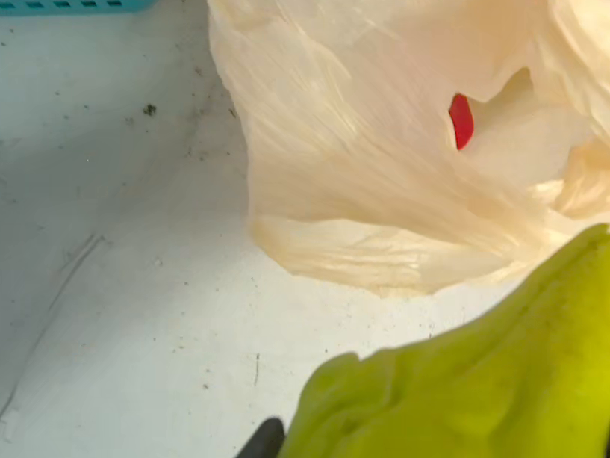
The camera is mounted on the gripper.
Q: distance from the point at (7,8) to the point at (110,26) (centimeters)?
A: 4.1 cm
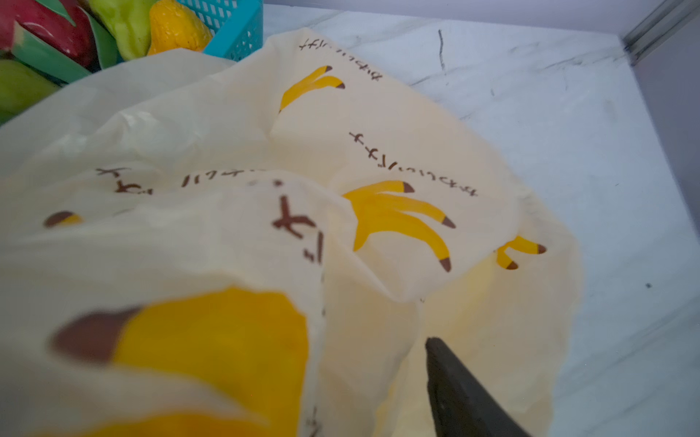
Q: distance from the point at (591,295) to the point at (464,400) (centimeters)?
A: 29.0 cm
